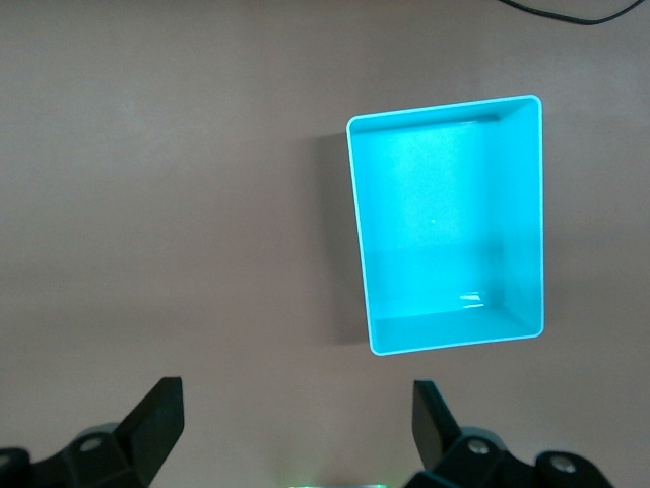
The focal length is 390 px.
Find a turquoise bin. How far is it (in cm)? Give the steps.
Location: (448, 175)
Endpoints: (359, 235), (542, 215)
Size in pixels = √((542 - 359)² + (235 - 215)²) = 184 px
Actual size ≈ 25.5 cm
Distance = focal length × actual size / size in pixels = 390 × 25.5 / 184 = 54.0 cm
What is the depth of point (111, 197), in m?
0.604
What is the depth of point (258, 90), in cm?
57.2
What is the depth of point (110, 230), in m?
0.613
